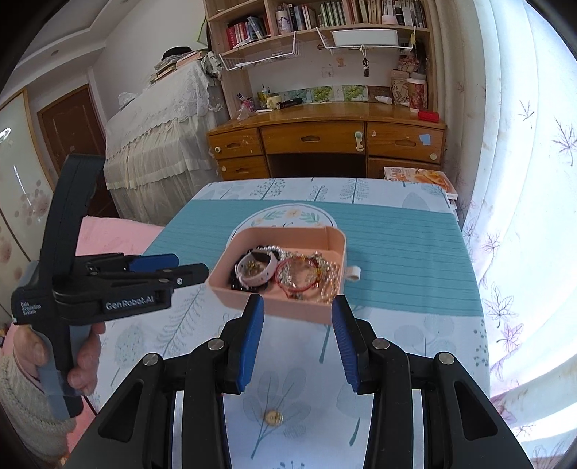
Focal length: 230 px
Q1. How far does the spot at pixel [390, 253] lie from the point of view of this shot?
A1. 32.2 cm

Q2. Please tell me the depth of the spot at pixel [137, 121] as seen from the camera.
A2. 131.2 cm

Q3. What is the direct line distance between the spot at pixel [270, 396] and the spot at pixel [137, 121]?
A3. 195.6 cm

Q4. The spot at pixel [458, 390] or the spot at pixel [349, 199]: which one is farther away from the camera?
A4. the spot at pixel [349, 199]

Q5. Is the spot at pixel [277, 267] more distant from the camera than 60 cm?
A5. nope

